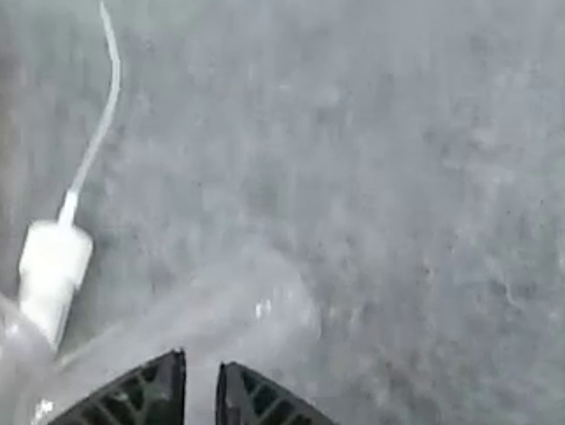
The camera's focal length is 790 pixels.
[request] Give the depth of the point at column 490, row 295 relative to the camera. Report lengths in inches. No need to be exact.
[reply] About 11 inches
[request] Give the depth of the point at column 474, row 343 relative to the camera. Report lengths in inches. No need to be exact.
[reply] About 11 inches
[request] Give the depth of the point at column 11, row 241 relative to the camera. Report lengths in inches. No need to be exact.
[reply] About 12 inches
[request] Give the depth of the point at column 237, row 267 relative to the camera. Report lengths in inches. No need to be exact.
[reply] About 11 inches
[request] Give the depth of the point at column 92, row 283 relative to the camera. Report lengths in inches. No need to be exact.
[reply] About 11 inches
[request] Give the depth of the point at column 469, row 60 relative to the camera. Report lengths in inches. No need to be exact.
[reply] About 14 inches
[request] How far back from the lens is the point at column 269, row 64 in inches? No need to be exact.
[reply] About 14 inches
